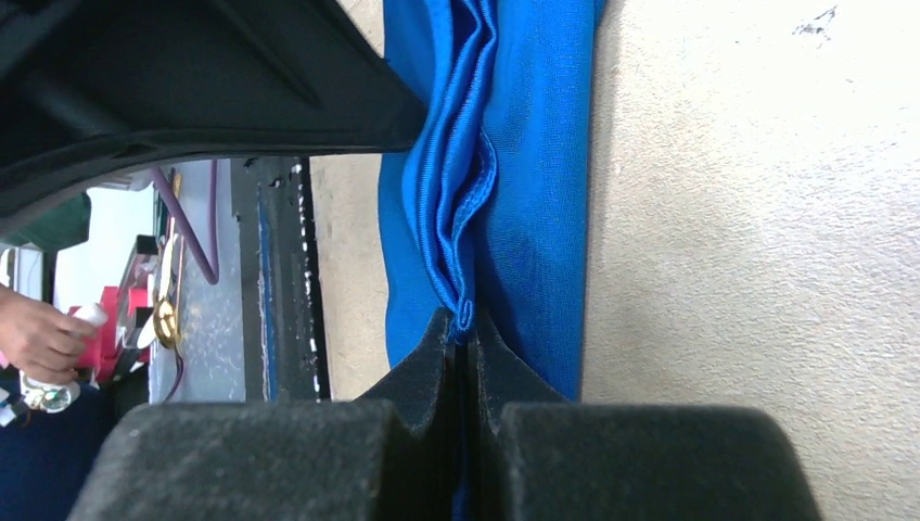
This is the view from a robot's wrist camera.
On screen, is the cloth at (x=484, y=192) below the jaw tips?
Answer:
no
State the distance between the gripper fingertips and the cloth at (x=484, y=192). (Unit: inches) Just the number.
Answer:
1.6
